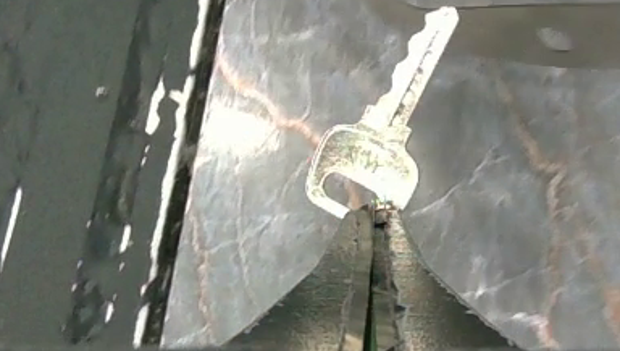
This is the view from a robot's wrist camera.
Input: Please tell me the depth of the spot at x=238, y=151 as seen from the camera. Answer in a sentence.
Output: It's roughly 20.6cm from the lens.
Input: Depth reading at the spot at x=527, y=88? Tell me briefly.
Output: Estimated at 22.0cm.
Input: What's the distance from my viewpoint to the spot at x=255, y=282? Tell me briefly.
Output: Around 20.0cm.
